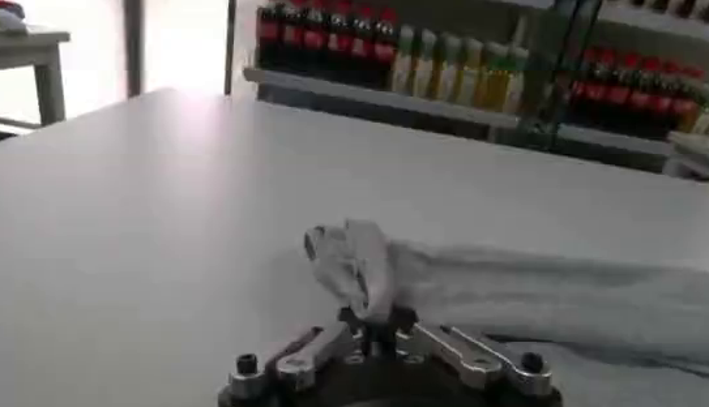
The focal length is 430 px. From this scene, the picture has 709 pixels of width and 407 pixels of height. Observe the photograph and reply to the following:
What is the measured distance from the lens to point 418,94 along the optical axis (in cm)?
137.4

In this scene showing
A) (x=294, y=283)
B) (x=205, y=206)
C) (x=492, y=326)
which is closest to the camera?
(x=492, y=326)

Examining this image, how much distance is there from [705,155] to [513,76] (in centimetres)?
54.7

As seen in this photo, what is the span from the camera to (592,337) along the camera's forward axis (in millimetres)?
223

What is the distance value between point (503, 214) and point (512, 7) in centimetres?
146.6

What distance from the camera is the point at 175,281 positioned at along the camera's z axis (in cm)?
23.3

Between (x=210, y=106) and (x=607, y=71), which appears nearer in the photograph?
(x=210, y=106)

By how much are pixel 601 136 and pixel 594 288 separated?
50.61 inches

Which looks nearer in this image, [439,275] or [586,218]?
[439,275]

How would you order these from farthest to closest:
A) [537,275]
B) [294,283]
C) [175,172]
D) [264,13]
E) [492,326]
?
[264,13]
[175,172]
[537,275]
[294,283]
[492,326]

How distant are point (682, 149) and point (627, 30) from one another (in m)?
0.613

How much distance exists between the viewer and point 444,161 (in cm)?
53.6

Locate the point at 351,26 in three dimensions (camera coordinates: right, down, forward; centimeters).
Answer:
(-0.8, -53.9, 132.2)

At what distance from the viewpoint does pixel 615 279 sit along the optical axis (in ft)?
0.979

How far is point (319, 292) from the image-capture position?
24.8 cm

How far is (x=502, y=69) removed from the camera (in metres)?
1.351

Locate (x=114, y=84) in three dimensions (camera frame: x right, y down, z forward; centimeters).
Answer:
(-113.4, -56.3, 201.9)

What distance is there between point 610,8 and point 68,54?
2.190m

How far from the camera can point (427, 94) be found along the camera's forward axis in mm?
1378

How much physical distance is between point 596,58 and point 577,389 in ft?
4.793

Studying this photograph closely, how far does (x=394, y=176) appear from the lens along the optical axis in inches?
17.84

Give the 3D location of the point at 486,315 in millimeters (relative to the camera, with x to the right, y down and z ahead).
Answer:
(71, 61, 233)

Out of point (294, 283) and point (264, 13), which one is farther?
point (264, 13)
